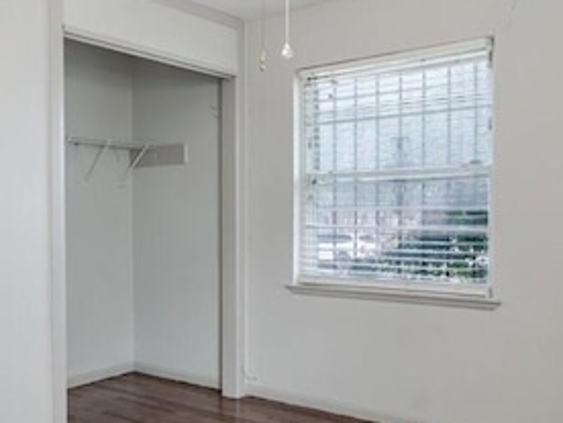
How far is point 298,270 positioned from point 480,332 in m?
1.23

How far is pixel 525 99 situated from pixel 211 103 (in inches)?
84.7

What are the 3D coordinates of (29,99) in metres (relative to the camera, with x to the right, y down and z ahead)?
(-1.16, -0.52, 3.09)

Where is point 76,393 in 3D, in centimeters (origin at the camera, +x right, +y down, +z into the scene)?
(-138, 123, 443)

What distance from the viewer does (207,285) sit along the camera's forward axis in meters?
4.57

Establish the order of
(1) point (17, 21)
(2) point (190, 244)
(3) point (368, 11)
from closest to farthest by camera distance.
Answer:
(1) point (17, 21)
(3) point (368, 11)
(2) point (190, 244)

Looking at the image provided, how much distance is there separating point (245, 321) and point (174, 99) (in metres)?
1.69

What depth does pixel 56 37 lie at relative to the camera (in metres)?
3.18

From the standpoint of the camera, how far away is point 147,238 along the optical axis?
16.3 feet

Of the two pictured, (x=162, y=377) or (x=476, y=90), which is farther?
(x=162, y=377)

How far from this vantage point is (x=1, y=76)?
2.98 m

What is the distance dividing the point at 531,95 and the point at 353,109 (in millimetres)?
1069

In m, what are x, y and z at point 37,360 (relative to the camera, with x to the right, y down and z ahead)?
(-1.14, 0.70, 3.11)

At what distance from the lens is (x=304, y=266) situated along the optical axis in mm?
4122

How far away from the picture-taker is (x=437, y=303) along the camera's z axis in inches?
137

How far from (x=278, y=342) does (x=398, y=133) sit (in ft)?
4.99

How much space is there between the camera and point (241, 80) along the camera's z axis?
4317 millimetres

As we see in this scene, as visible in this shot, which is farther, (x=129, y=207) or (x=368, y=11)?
(x=129, y=207)

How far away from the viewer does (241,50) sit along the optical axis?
4.32 metres

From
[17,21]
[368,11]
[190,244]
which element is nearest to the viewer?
[17,21]

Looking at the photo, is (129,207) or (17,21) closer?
(17,21)

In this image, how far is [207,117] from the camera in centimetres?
456

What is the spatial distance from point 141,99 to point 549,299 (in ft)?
10.7
